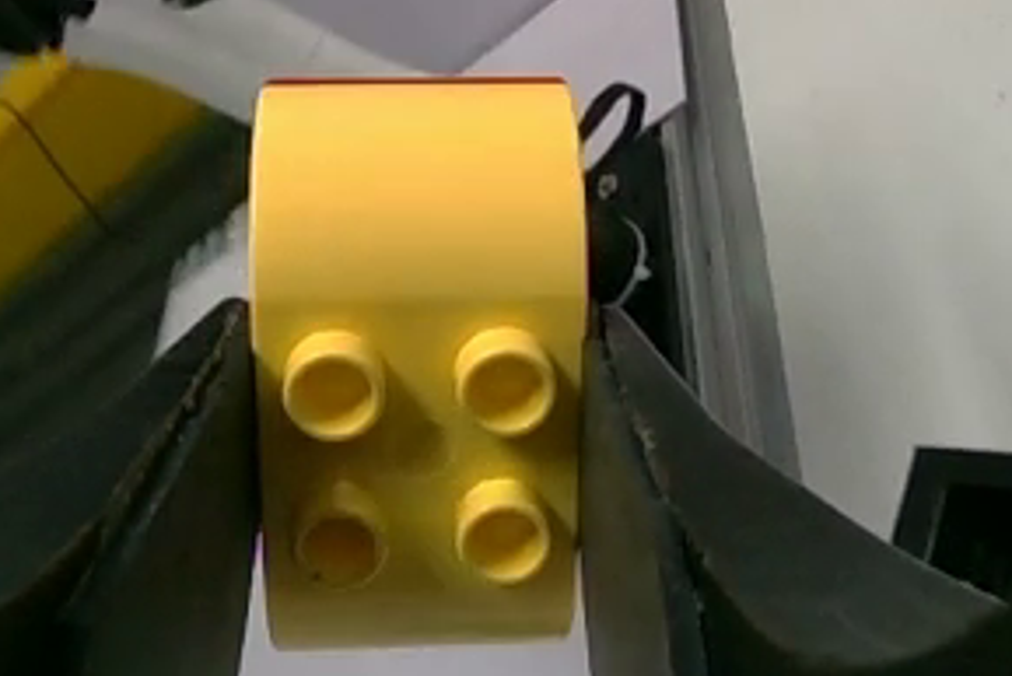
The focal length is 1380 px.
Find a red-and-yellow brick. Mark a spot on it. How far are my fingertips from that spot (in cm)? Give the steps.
Where the fingertips would meet: at (429, 327), depth ≈ 14.9 cm
Red-and-yellow brick: at (411, 243), depth ≈ 12.9 cm
Ahead = object depth − fingertip depth = 12.9 − 14.9 = -2.0 cm
Right of the fingertips ≈ -0.1 cm
Down from the fingertips ≈ -1.0 cm
Straight-line distance = √(ahead² + right² + down²) = √((-2.0)² + (-0.1)² + (-1.0)²) = 2.2 cm
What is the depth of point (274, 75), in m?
0.657
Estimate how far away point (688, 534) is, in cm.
8.5
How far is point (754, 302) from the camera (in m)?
0.700
